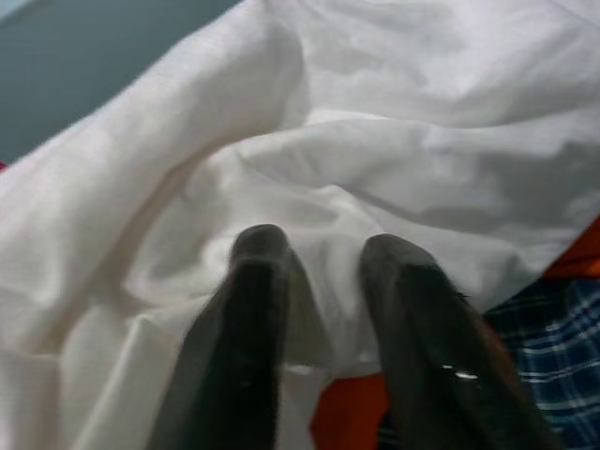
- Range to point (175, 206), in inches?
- about 4.5 inches
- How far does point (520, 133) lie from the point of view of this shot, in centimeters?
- about 15.1 centimeters
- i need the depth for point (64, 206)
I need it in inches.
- about 3.7 inches
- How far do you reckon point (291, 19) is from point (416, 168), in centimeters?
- about 7.5 centimeters
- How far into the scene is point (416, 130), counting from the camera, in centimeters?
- about 14.4 centimeters
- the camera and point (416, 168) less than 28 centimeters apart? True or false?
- true
